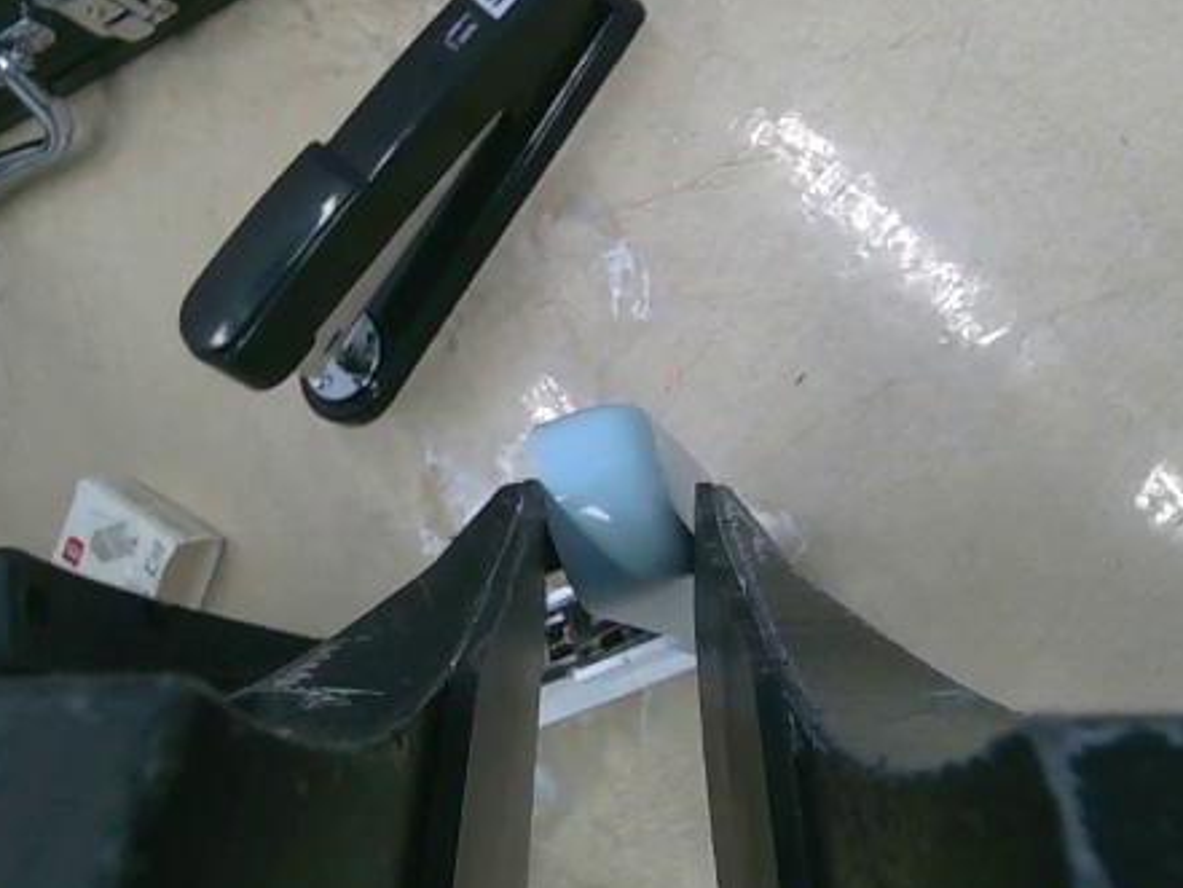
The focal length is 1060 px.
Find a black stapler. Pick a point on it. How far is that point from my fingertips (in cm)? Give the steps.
Where the fingertips would meet: pixel (620, 508), depth ≈ 14.9 cm
Black stapler: pixel (422, 175), depth ≈ 27.8 cm
Forward = object depth − fingertip depth = 27.8 − 14.9 = 12.9 cm
Right of the fingertips ≈ -5.3 cm
Down from the fingertips ≈ -7.2 cm
Distance = √(forward² + right² + down²) = √(12.9² + (-5.3)² + (-7.2)²) = 15.7 cm
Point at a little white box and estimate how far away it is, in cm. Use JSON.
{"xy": [135, 527], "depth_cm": 33.1}
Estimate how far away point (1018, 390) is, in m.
0.23
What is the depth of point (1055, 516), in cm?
22.6
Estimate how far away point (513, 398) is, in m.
0.29
